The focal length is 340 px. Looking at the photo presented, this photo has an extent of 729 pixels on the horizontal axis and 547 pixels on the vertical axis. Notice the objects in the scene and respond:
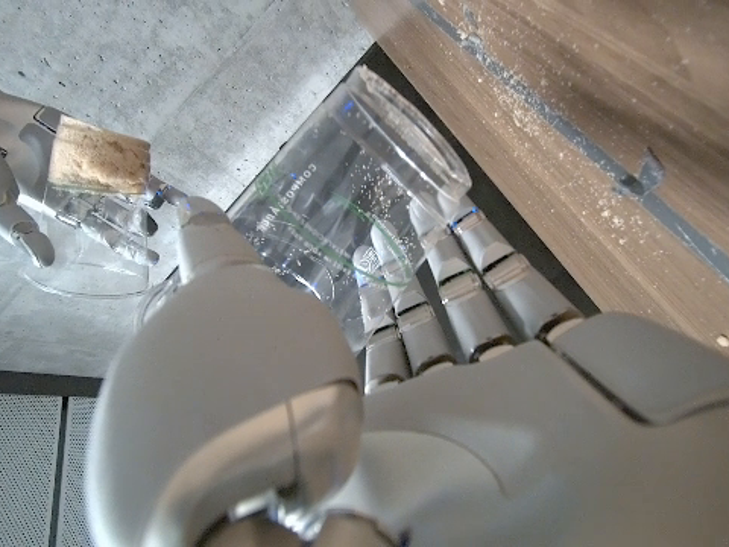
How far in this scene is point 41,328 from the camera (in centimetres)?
115.3

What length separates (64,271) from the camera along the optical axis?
0.291 metres

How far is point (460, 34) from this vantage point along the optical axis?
0.283 metres

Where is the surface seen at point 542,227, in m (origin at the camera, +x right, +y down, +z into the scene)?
(0.223, -0.053, 0.412)

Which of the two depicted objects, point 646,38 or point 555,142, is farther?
point 555,142

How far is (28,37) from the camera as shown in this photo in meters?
0.656

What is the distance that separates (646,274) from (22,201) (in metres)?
0.520

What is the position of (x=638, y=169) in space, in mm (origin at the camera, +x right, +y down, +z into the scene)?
(143, -50, 171)

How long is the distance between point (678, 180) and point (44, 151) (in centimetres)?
48.5

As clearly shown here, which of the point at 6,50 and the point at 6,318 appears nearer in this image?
the point at 6,50

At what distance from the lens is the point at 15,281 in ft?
3.274

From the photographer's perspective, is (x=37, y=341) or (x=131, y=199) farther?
(x=37, y=341)

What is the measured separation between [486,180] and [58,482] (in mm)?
1578

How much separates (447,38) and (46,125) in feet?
1.275

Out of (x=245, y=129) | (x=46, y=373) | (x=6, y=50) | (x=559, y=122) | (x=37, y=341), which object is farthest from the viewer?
(x=46, y=373)

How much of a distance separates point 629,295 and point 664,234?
12.3cm

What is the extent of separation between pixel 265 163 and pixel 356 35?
1.306ft

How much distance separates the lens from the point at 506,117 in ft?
0.989

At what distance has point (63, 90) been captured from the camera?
730 millimetres

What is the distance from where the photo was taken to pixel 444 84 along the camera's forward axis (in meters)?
0.433

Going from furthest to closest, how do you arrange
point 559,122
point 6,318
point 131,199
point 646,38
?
point 6,318 → point 131,199 → point 559,122 → point 646,38

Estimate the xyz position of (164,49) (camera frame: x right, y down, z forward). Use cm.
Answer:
(-41.9, -43.3, 74.5)

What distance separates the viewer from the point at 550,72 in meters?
0.194
